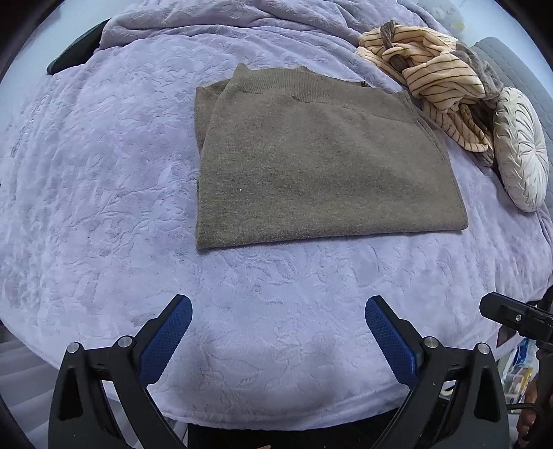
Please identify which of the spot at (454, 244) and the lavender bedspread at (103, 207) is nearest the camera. lavender bedspread at (103, 207)
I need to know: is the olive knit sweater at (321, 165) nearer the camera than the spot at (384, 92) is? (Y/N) Y
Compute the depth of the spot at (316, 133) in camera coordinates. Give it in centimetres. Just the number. 24.8
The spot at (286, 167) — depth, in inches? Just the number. 8.9
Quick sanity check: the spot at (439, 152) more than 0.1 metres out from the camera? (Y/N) Y
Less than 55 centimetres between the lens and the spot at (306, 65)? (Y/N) Y
